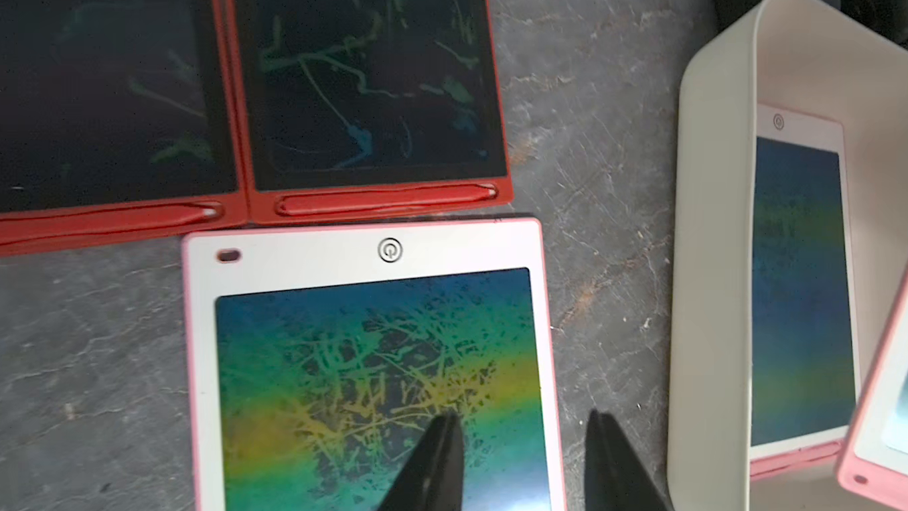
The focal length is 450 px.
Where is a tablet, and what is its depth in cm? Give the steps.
Pixel: (357, 331)
Endpoints: (195, 458), (559, 439)
Span in the image = sqrt((559 - 195)^2 + (458 - 439)^2) = 364 px
Physical span: about 19.3 cm
Distance = focal length * physical span / span in the image = 450 * 19.3 / 364 = 23.9 cm
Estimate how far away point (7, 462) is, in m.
0.181
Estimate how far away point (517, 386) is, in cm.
27.9
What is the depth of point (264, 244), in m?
0.232
